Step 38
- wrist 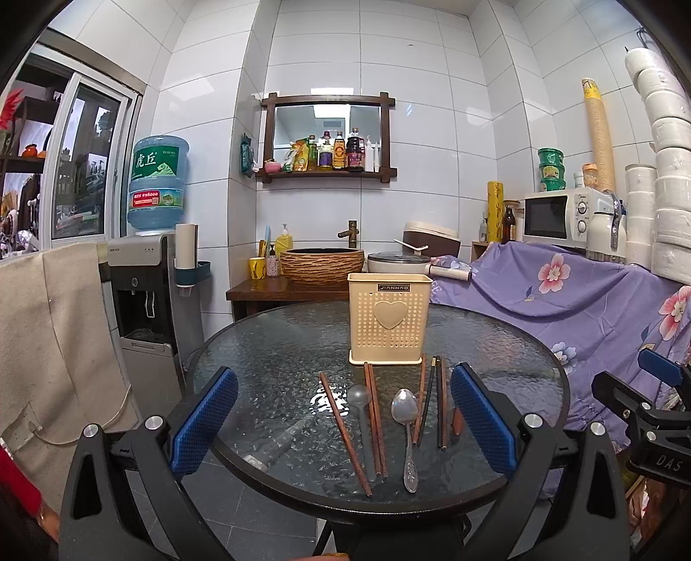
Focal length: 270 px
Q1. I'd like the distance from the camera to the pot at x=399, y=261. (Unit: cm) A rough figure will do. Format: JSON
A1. {"answer_cm": 106}

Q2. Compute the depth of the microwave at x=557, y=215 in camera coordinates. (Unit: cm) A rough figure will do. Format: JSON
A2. {"answer_cm": 83}

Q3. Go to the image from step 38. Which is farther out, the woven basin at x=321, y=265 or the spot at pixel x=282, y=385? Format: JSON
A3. {"answer": "woven basin at x=321, y=265"}

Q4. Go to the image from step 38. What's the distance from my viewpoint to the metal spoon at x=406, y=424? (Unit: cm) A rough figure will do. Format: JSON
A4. {"answer_cm": 30}

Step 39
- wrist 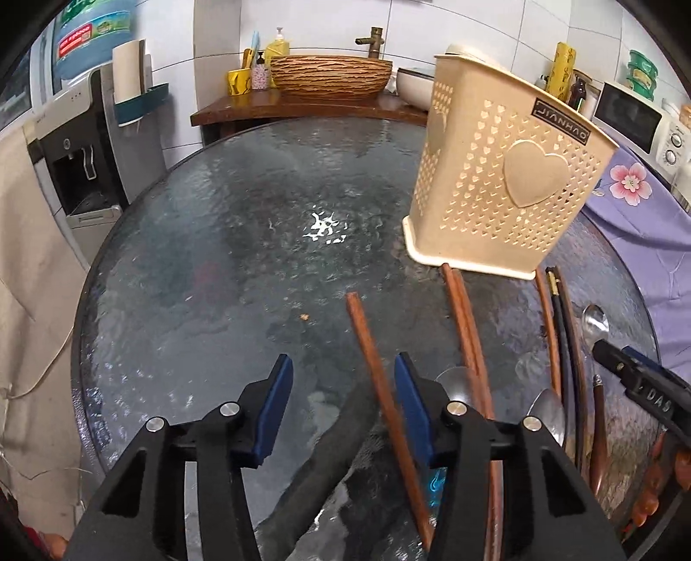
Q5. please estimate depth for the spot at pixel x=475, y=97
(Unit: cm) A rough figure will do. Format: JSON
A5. {"answer_cm": 10}

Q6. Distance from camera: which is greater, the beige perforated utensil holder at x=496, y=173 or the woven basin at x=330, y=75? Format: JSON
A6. {"answer": "woven basin"}

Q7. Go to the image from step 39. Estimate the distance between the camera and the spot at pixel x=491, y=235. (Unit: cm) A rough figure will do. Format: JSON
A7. {"answer_cm": 18}

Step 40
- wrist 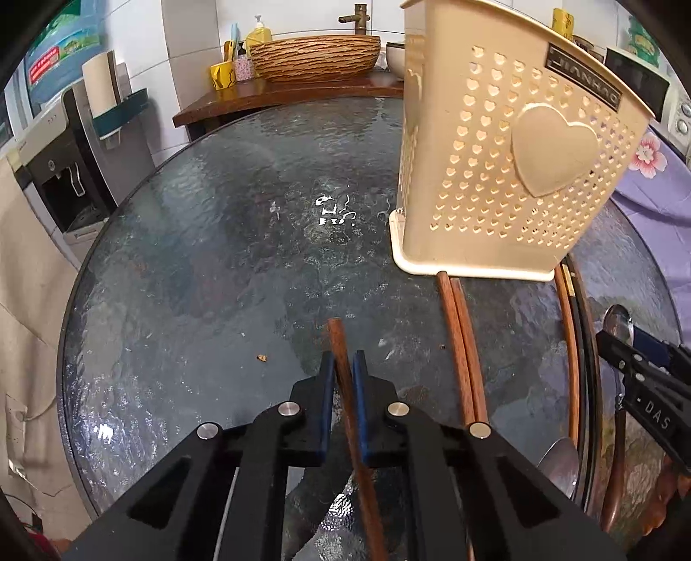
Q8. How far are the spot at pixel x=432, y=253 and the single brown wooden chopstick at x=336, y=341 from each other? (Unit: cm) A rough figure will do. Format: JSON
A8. {"answer_cm": 8}

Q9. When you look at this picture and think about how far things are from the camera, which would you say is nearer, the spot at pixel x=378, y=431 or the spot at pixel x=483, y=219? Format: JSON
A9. {"answer": "spot at pixel x=378, y=431"}

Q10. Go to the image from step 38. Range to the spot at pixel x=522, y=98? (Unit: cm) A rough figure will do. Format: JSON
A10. {"answer_cm": 93}

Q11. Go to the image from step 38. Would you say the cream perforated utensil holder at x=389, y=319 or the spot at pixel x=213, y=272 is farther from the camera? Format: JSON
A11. {"answer": "spot at pixel x=213, y=272"}

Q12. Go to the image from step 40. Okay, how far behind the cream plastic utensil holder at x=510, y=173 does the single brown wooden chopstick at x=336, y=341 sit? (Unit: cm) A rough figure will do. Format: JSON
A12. {"answer_cm": 4}

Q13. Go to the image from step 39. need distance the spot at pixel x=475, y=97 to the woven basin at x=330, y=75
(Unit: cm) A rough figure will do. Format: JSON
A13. {"answer_cm": 64}

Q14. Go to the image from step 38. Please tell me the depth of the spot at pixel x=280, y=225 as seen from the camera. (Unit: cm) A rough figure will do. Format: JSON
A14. {"answer_cm": 143}

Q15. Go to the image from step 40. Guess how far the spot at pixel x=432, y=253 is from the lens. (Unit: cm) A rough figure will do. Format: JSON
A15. {"answer_cm": 15}

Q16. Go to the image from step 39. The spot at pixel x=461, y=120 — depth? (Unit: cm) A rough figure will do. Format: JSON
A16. {"answer_cm": 11}

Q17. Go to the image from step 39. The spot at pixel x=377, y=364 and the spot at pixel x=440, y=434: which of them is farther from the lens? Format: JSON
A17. {"answer": "spot at pixel x=377, y=364"}

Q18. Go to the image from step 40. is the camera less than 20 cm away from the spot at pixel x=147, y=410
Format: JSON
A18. {"answer": true}

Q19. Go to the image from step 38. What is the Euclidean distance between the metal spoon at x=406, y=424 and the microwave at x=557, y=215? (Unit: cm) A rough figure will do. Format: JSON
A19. {"answer_cm": 110}

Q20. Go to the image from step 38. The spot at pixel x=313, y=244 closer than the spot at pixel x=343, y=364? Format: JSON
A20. {"answer": false}

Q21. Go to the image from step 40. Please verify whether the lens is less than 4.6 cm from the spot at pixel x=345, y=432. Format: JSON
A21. {"answer": false}

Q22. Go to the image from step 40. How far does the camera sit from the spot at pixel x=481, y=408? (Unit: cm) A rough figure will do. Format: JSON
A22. {"answer_cm": 11}

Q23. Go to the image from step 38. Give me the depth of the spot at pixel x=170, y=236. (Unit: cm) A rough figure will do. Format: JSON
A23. {"answer_cm": 81}

